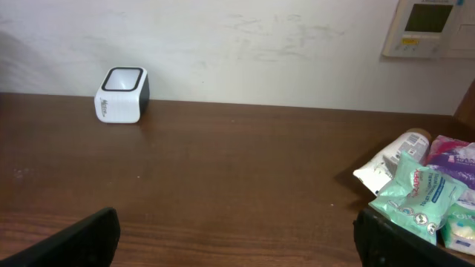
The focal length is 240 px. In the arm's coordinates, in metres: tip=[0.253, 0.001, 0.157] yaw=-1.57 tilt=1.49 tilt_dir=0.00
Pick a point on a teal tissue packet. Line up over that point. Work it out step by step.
Teal tissue packet: pixel (414, 200)
Going straight down, the gripper lands: below the image
Offset right in the image: about 0.219 m
Offset up in the image: about 0.147 m
Image right, in the arm's axes = (cos(yaw), sin(yaw)) = (cos(-1.57), sin(-1.57)) = (0.001, -1.000)
Image up, in the arm's axes = (-sin(yaw), cos(yaw)) = (1.000, 0.001)
Move = offset right * image right + offset up * image up = 0.219 * (0.001, -1.000) + 0.147 * (1.000, 0.001) = (0.147, -0.219) m
New position = tip + move = (0.253, 0.001) + (0.147, -0.219) = (0.400, -0.218) m
Distance to move = sqrt(0.147^2 + (-0.219)^2) = 0.264 m
Lined up before moving (within 0.02 m)? 0.264 >= 0.02, so no
